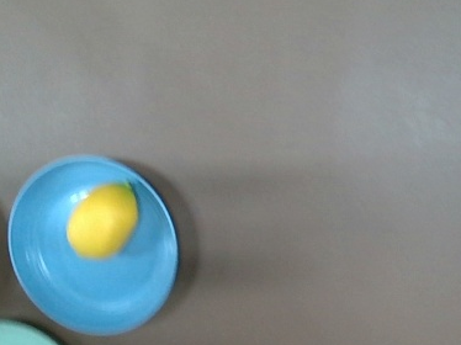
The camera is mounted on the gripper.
Which way should the gripper drift, right or left, to steer clear of the lemon? right
The lemon is bigger than the blue plate located at x=107, y=296 in real life: false or true? false
The lemon sits toward which compass direction, west or east, if this photo was taken with the camera level and looking south? east
Someone facing the camera is told to glance toward the blue plate located at x=107, y=296. With 12 o'clock straight ahead, should they glance nearer 9 o'clock or 3 o'clock? 3 o'clock
Does the blue plate located at x=107, y=296 come after or before the image centre in a left-to-right scan? before
